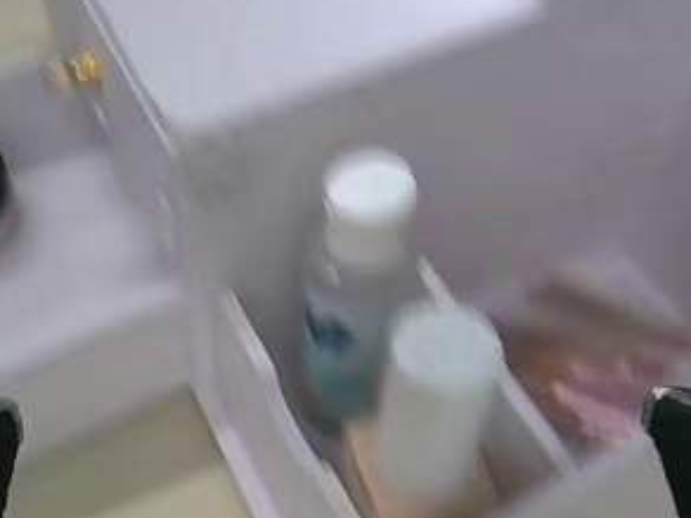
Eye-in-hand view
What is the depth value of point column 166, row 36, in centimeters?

26.1 cm

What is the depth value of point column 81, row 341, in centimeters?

26.4 cm

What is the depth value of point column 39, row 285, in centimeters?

34.1 cm

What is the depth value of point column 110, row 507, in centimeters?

28.7 cm

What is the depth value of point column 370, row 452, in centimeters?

22.9 cm

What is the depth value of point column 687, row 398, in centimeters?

10.2 cm

